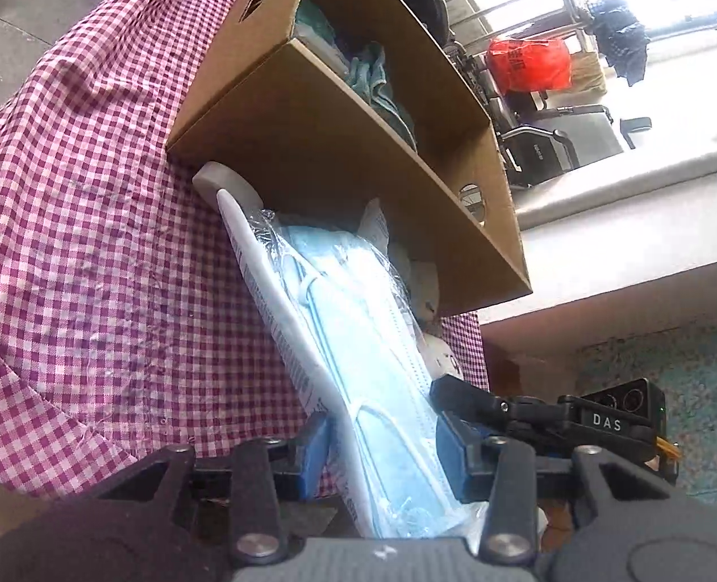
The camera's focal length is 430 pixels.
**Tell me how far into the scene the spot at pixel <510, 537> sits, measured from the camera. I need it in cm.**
5.5 centimetres

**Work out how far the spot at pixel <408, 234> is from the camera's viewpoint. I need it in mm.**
347 millimetres

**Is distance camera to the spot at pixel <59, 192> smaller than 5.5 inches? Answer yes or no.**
no

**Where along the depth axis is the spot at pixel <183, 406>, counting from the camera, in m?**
0.217 metres

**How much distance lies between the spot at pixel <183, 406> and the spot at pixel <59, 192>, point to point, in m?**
0.139 metres

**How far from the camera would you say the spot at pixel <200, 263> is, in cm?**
25.5 centimetres

